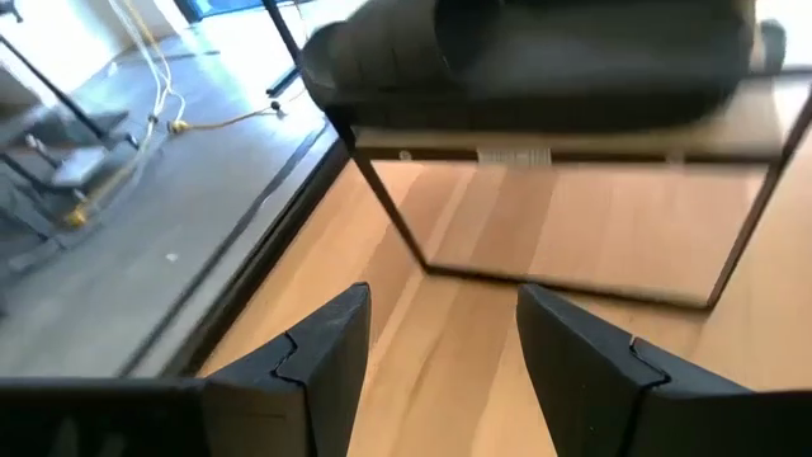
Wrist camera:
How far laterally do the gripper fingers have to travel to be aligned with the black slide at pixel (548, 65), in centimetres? right 5.5 centimetres
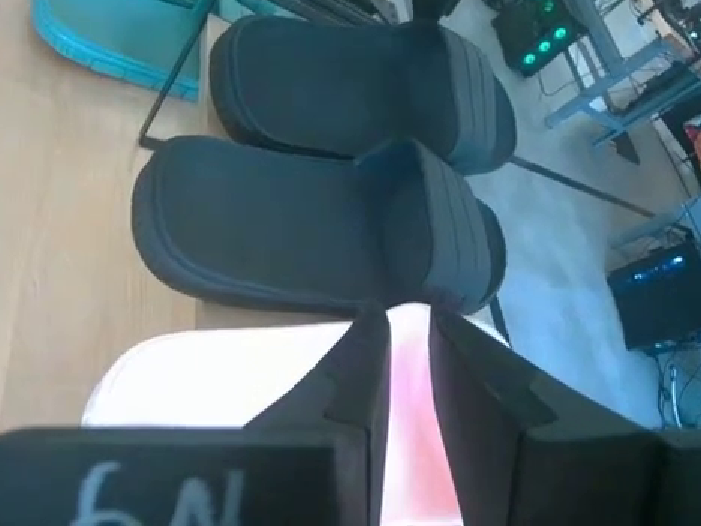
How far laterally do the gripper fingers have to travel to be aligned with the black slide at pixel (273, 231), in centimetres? left 5.4 centimetres
